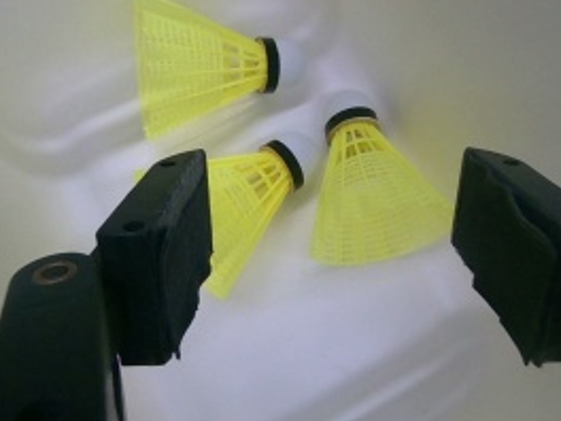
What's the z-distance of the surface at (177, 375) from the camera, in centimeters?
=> approx. 22.2cm
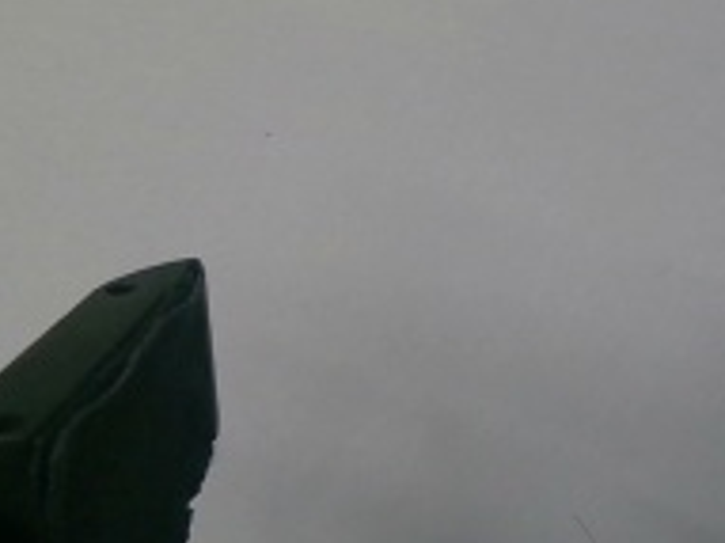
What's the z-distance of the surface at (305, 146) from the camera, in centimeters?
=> approx. 17.8cm
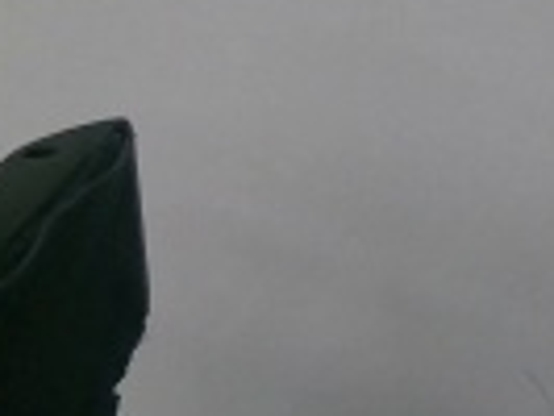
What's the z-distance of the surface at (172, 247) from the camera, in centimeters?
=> approx. 14.8cm
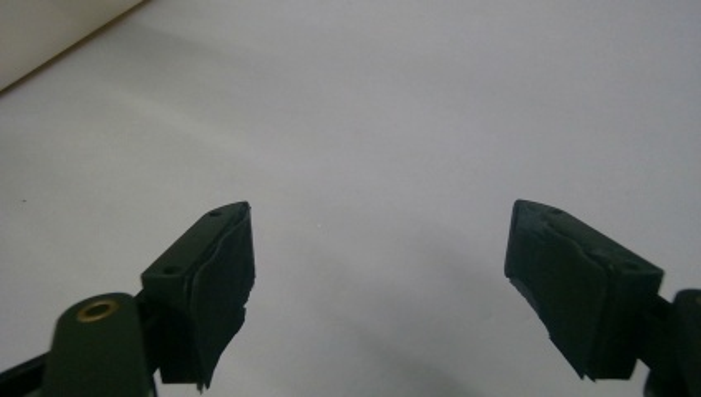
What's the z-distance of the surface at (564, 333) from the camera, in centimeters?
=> approx. 7.6cm
